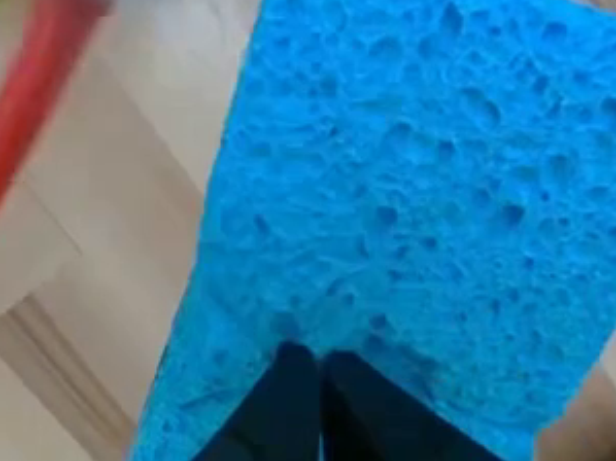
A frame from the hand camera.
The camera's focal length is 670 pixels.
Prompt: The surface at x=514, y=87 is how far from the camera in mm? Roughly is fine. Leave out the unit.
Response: 105

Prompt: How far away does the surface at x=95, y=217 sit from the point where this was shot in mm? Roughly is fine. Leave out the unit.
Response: 223

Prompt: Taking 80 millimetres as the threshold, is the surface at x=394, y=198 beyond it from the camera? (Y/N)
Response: Y

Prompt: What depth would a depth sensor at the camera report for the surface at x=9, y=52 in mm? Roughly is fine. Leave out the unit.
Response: 211

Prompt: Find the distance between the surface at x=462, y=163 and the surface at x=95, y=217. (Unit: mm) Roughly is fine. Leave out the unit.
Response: 152

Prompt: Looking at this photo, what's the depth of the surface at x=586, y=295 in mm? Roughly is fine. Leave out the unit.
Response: 111

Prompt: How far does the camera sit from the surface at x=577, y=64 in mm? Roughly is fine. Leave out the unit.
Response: 103

